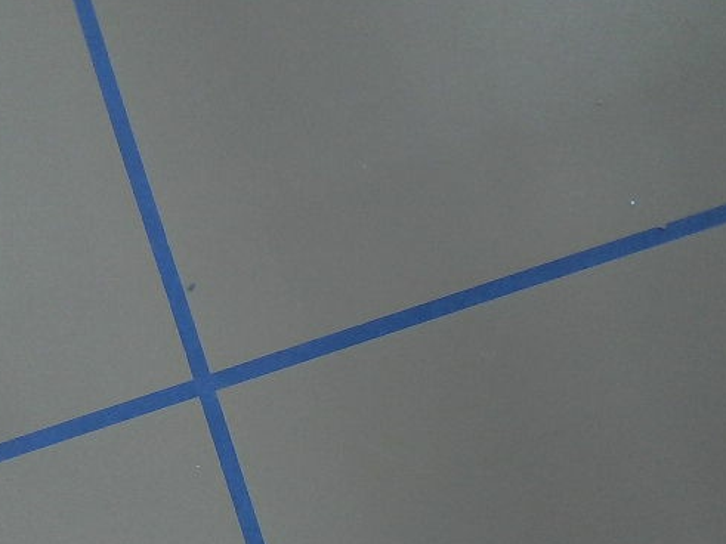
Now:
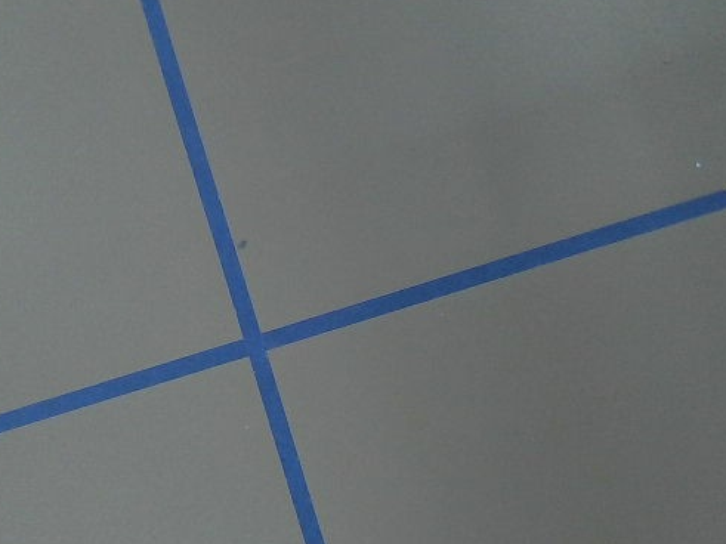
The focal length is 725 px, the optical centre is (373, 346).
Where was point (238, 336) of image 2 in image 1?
[188, 377]
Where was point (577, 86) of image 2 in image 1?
[515, 127]
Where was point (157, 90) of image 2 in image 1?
[107, 139]
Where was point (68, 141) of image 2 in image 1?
[22, 189]
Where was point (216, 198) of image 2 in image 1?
[166, 243]
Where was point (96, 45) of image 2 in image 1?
[48, 95]
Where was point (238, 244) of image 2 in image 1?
[187, 287]
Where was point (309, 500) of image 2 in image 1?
[260, 536]
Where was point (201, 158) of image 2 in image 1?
[151, 204]
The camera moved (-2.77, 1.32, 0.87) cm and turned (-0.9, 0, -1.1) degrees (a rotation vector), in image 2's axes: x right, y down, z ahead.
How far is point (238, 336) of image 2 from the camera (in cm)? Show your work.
Match in image 1: (188, 377)
Lens distortion: small
Corrected for the turn = (188, 377) rotated by (0.9, 0, 1.1) degrees = (188, 362)
Parallax in x = 188 − 238 = -50 px
Pixels from centre = 188 − 373 = -185 px
Depth = (focal length × move right − pixels from centre × move ahead) / parallax = (725 × (-2.77) − (-185) × 0.87) / (-50) = (-2008.25 − (-160.95)) / (-50) = -1847.3 / (-50) = 36.9 cm
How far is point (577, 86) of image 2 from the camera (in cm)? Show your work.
Match in image 1: (515, 127)
Lens distortion: small
Corrected for the turn = (515, 127) rotated by (0.9, 0, 1.1) degrees = (520, 117)
Parallax in x = 520 − 577 = -57 px
Pixels from centre = 520 − 373 = 147 px
Depth = (focal length × move right − pixels from centre × move ahead) / parallax = (725 × (-2.77) − 147 × 0.87) / (-57) = (-2008.25 − 127.89) / (-57) = -2136.14 / (-57) = 37.5 cm
